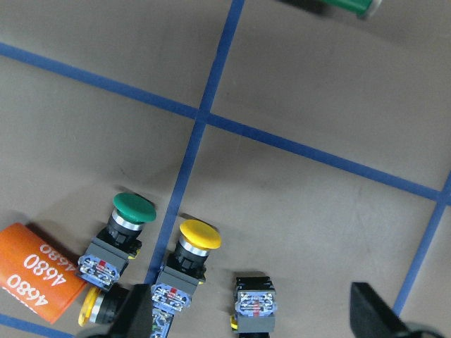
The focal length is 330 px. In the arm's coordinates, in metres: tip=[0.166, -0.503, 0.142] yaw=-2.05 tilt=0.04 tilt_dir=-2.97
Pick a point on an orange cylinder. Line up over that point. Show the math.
Orange cylinder: pixel (38, 276)
Spot straight below the gripper: (236, 211)
Error right in the picture ≈ -0.162 m
Error up in the picture ≈ -0.040 m
Picture right, in the arm's axes = (cos(yaw), sin(yaw)) = (cos(-2.05), sin(-2.05)) = (-0.461, -0.887)
Picture up, in the arm's axes = (-sin(yaw), cos(yaw)) = (0.887, -0.461)
Move = error right * picture right + error up * picture up = -0.162 * (-0.461, -0.887) + (-0.040) * (0.887, -0.461) = (0.039, 0.162) m
New position = tip + move = (0.166, -0.503) + (0.039, 0.162) = (0.205, -0.341) m
Distance to move = sqrt(0.039^2 + 0.162^2) = 0.167 m
Lined up to begin with (within 0.02 m)? 0.167 >= 0.02, so no
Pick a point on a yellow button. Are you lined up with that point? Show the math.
Yellow button: pixel (198, 232)
Spot straight below the gripper: (236, 211)
Error right in the picture ≈ -0.034 m
Error up in the picture ≈ -0.010 m
Picture right, in the arm's axes = (cos(yaw), sin(yaw)) = (cos(-2.05), sin(-2.05)) = (-0.461, -0.887)
Picture up, in the arm's axes = (-sin(yaw), cos(yaw)) = (0.887, -0.461)
Move = error right * picture right + error up * picture up = -0.034 * (-0.461, -0.887) + (-0.010) * (0.887, -0.461) = (0.007, 0.035) m
New position = tip + move = (0.166, -0.503) + (0.007, 0.035) = (0.173, -0.468) m
Distance to move = sqrt(0.007^2 + 0.035^2) = 0.036 m
Lined up (within 0.02 m)? 0.036 >= 0.02, so no
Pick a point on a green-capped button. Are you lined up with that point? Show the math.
Green-capped button: pixel (135, 209)
Spot straight below the gripper: (236, 211)
Error right in the picture ≈ -0.086 m
Error up in the picture ≈ 0.011 m
Picture right, in the arm's axes = (cos(yaw), sin(yaw)) = (cos(-2.05), sin(-2.05)) = (-0.461, -0.887)
Picture up, in the arm's axes = (-sin(yaw), cos(yaw)) = (0.887, -0.461)
Move = error right * picture right + error up * picture up = -0.086 * (-0.461, -0.887) + 0.011 * (0.887, -0.461) = (0.049, 0.071) m
New position = tip + move = (0.166, -0.503) + (0.049, 0.071) = (0.215, -0.432) m
Distance to move = sqrt(0.049^2 + 0.071^2) = 0.086 m
Lined up (within 0.02 m)? 0.086 >= 0.02, so no
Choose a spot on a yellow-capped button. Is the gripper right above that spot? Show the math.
Yellow-capped button: pixel (94, 291)
Spot straight below the gripper: (236, 211)
Error right in the picture ≈ -0.123 m
Error up in the picture ≈ -0.061 m
Picture right, in the arm's axes = (cos(yaw), sin(yaw)) = (cos(-2.05), sin(-2.05)) = (-0.461, -0.887)
Picture up, in the arm's axes = (-sin(yaw), cos(yaw)) = (0.887, -0.461)
Move = error right * picture right + error up * picture up = -0.123 * (-0.461, -0.887) + (-0.061) * (0.887, -0.461) = (0.003, 0.137) m
New position = tip + move = (0.166, -0.503) + (0.003, 0.137) = (0.169, -0.366) m
Distance to move = sqrt(0.003^2 + 0.137^2) = 0.137 m
Lined up (within 0.02 m)? 0.137 >= 0.02, so no
